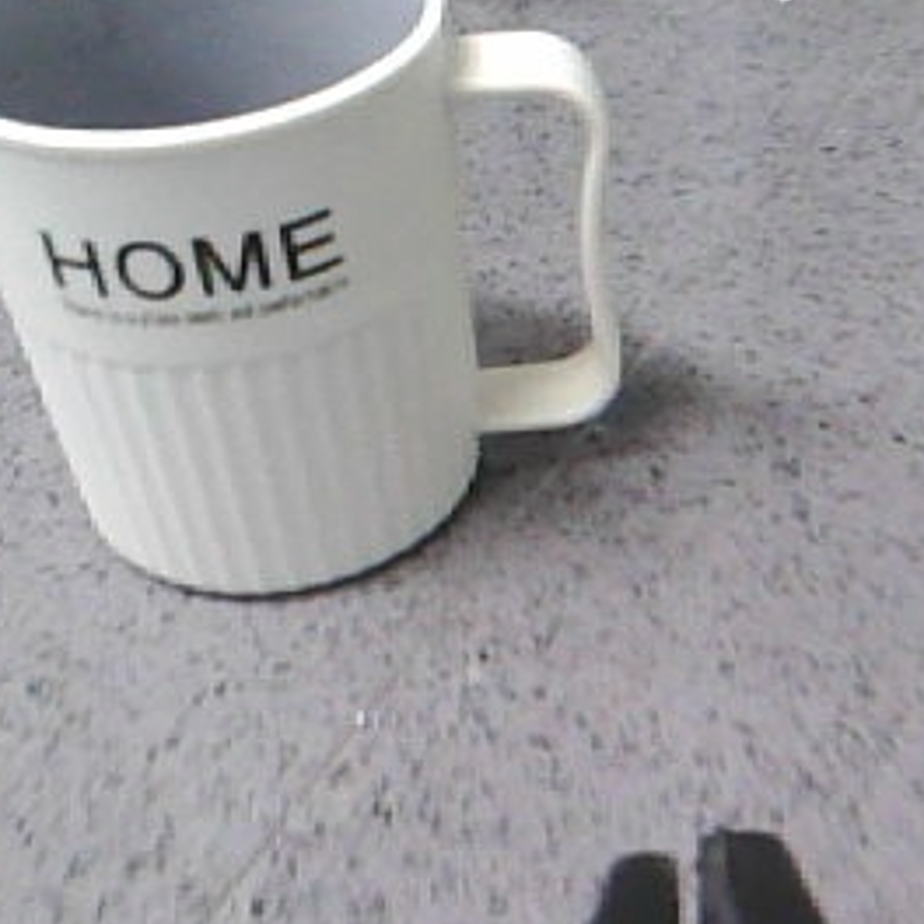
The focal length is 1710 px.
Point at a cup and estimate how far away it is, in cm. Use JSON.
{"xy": [225, 131], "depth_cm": 23.9}
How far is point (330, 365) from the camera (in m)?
0.27
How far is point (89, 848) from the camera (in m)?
0.27
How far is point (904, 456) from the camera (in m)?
0.33
